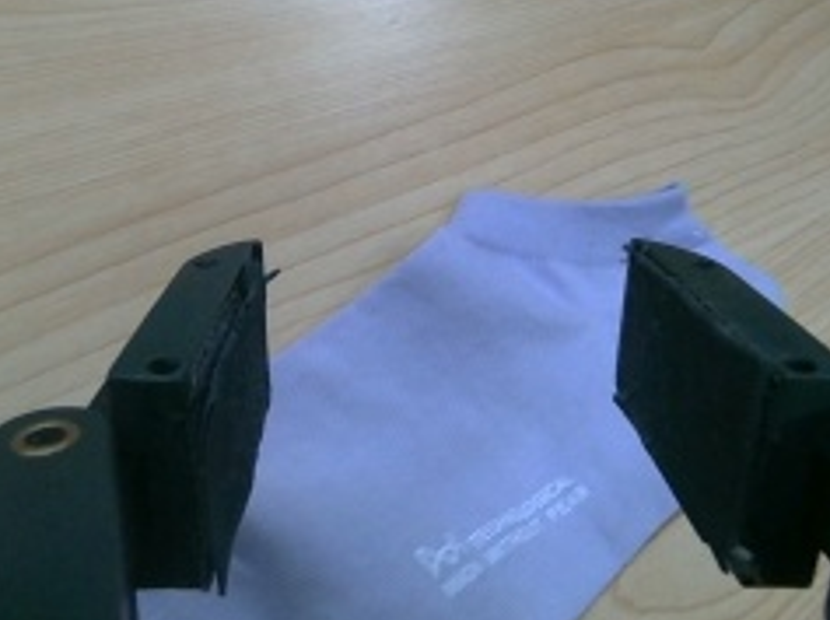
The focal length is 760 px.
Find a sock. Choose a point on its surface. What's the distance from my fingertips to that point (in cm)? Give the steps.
Where the fingertips would meet: pixel (432, 306), depth: about 11.4 cm
Sock: pixel (457, 502), depth: about 16.2 cm
Ahead = object depth - fingertip depth = 16.2 - 11.4 = 4.8 cm
Right of the fingertips: about 0.9 cm
Down from the fingertips: about 4.5 cm
Total distance = sqrt(ahead^2 + right^2 + down^2) = sqrt(4.8^2 + 0.9^2 + 4.5^2) = 6.6 cm
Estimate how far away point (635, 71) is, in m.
0.251
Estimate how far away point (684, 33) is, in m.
0.267
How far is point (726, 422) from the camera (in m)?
0.076
